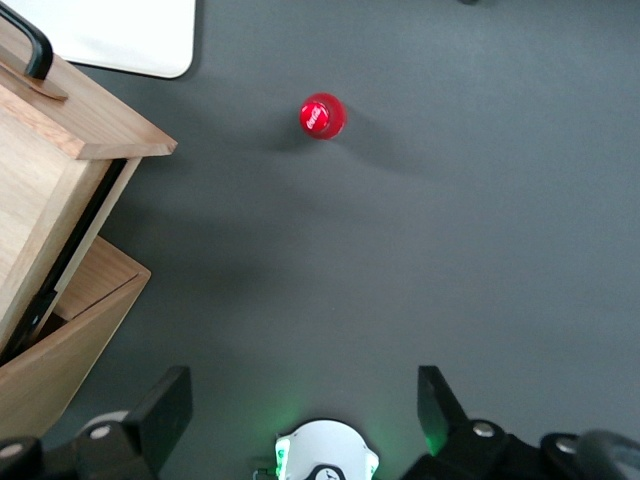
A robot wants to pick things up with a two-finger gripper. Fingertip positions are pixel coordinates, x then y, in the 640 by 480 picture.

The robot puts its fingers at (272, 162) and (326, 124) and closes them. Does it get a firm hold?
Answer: No

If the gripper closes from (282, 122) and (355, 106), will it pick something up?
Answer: Yes

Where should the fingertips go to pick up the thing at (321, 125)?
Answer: [[318, 147], [323, 90]]

